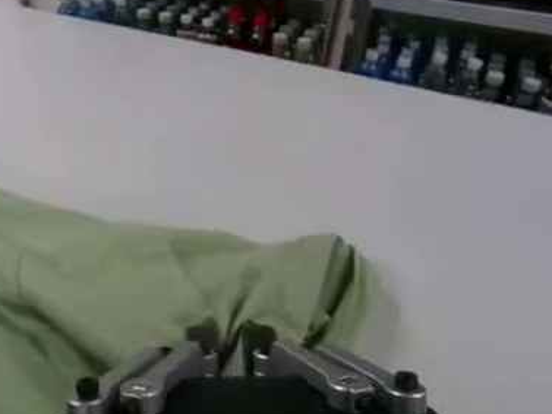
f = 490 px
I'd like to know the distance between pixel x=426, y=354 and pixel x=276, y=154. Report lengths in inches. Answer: about 9.3 inches
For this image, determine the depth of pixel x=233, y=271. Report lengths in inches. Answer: about 13.0 inches
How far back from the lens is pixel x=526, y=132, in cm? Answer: about 55.6 centimeters
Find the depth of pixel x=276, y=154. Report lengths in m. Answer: about 0.474 meters
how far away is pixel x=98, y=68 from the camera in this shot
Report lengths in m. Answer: about 0.590 meters
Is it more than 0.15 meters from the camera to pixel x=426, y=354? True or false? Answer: true
